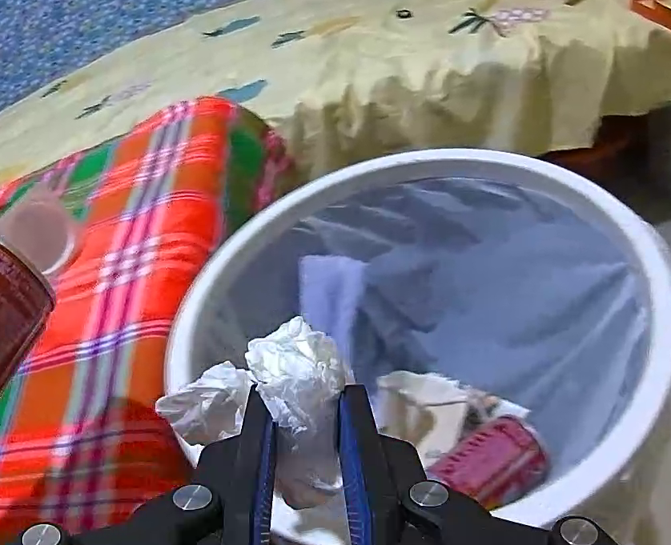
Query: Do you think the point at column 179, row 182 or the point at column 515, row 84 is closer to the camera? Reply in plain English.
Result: The point at column 179, row 182, by the look of it.
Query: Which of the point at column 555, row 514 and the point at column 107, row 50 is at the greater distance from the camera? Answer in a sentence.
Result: That's the point at column 107, row 50.
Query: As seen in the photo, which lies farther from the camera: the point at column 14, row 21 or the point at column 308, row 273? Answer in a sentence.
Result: The point at column 14, row 21 lies farther out.
